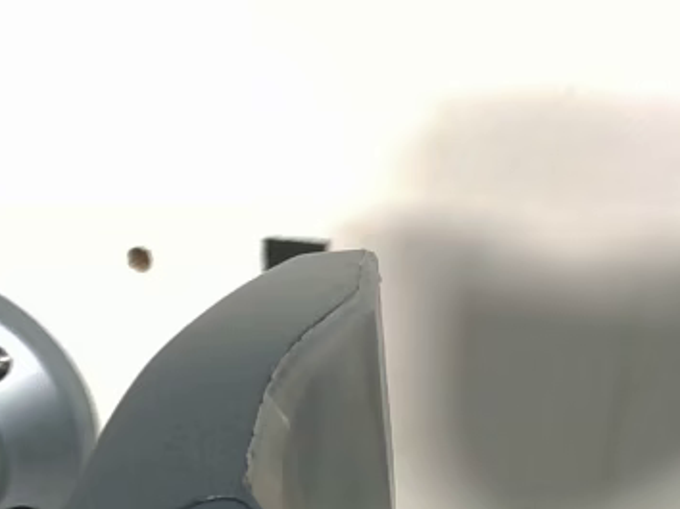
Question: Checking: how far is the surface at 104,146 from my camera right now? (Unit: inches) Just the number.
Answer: 9.0

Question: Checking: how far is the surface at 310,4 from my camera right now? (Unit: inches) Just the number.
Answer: 8.0

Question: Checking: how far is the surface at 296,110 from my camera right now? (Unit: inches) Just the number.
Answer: 8.4

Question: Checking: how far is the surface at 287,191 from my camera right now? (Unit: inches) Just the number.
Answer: 8.8

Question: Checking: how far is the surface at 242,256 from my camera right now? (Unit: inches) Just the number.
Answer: 9.1

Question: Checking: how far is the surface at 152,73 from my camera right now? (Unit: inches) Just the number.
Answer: 8.6

